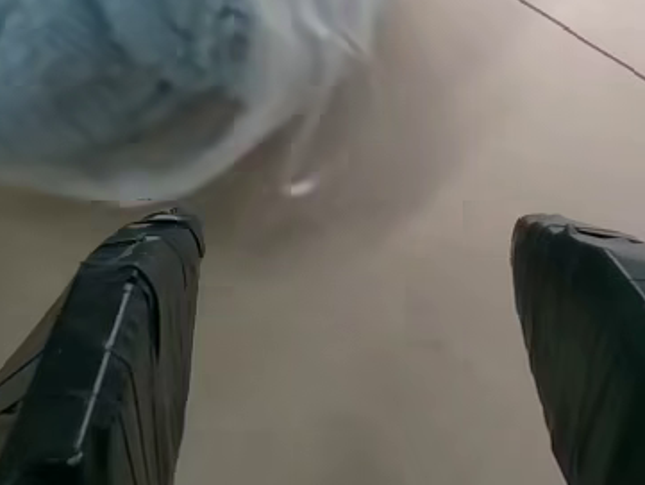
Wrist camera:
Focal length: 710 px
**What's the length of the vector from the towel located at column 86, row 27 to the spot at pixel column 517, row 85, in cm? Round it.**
13 centimeters

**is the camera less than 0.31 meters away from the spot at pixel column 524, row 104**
Yes

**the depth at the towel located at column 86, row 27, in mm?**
140 millimeters

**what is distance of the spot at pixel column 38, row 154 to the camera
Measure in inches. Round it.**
6 inches

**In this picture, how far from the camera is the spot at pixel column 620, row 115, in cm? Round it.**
21 centimeters

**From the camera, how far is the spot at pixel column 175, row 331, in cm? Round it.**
8 centimeters

